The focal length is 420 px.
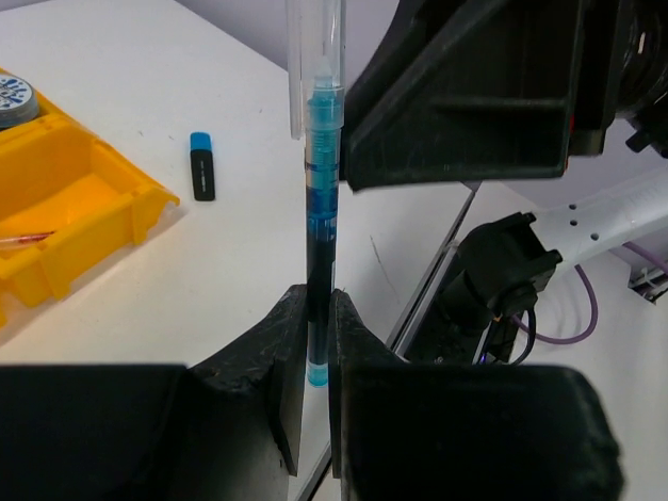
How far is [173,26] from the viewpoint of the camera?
0.693 m

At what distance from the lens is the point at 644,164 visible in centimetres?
57.3

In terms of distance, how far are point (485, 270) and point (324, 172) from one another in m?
0.319

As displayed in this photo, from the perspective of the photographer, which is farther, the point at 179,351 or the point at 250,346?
the point at 179,351

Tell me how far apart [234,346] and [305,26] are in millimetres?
78

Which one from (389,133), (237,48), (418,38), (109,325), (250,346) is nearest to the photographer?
(250,346)

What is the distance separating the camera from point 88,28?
0.626 m

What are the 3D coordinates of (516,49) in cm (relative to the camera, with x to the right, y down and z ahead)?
(6.0, -6.6, 13.6)

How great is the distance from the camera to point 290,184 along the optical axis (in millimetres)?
558

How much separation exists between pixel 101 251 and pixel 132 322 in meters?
0.077

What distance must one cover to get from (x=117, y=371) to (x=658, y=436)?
2.135 feet

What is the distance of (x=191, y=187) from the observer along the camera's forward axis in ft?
1.657

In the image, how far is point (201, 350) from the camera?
395 millimetres

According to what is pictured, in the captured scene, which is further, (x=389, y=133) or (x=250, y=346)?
(x=389, y=133)

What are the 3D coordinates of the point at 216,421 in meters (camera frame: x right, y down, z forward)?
(-0.012, 0.017, 0.042)

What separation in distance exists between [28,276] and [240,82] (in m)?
0.442

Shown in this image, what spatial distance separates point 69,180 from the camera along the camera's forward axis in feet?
1.469

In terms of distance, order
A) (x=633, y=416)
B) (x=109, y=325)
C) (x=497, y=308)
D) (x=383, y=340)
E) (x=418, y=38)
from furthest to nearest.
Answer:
(x=633, y=416), (x=383, y=340), (x=497, y=308), (x=109, y=325), (x=418, y=38)

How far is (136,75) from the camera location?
595 mm

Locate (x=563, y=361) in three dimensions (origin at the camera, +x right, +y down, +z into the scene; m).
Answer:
(0.287, 0.140, 0.518)

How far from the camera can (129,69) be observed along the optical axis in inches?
23.50

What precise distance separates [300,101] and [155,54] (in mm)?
639

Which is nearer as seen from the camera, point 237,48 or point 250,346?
point 250,346
